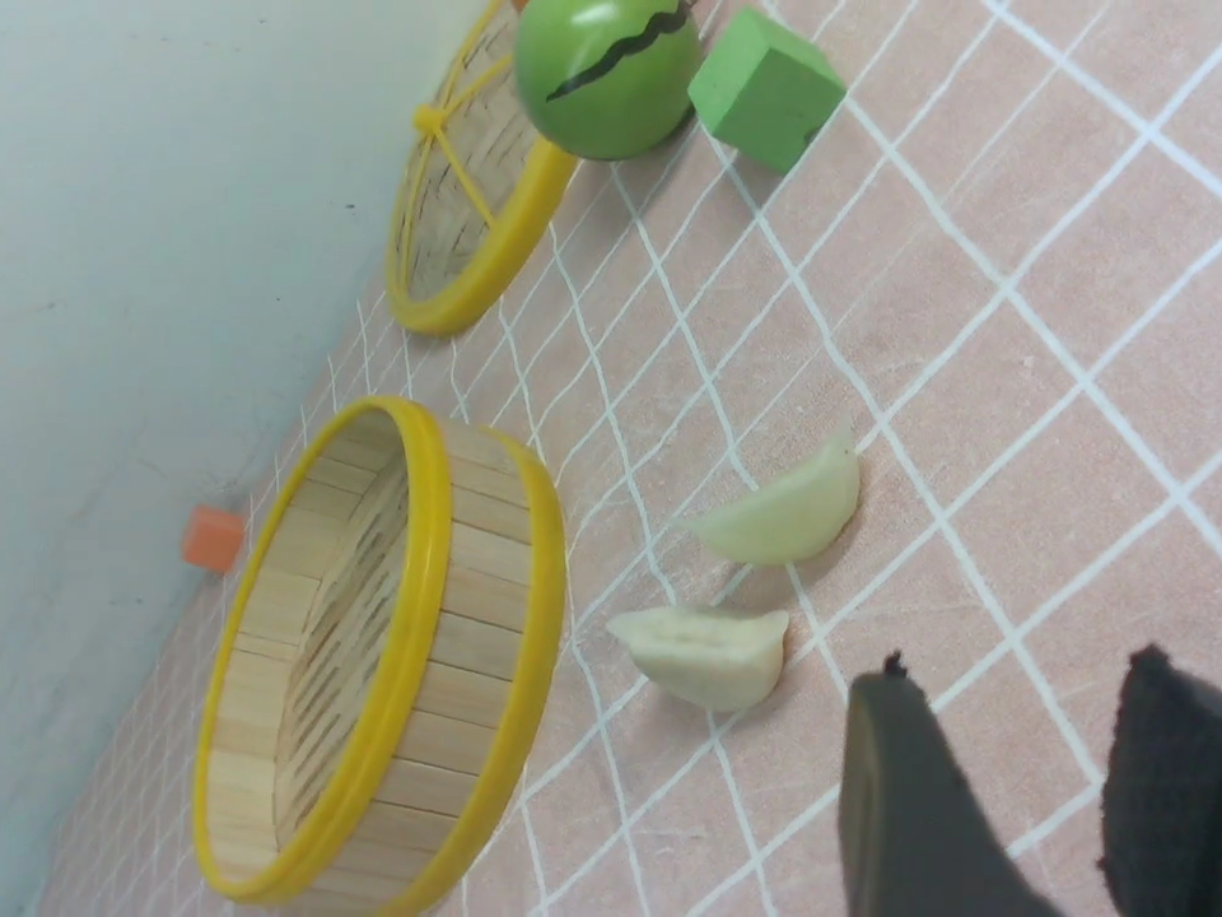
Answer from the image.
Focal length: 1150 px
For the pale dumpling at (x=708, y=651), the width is 1.2 inches.
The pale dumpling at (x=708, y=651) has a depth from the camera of 13.0 inches.
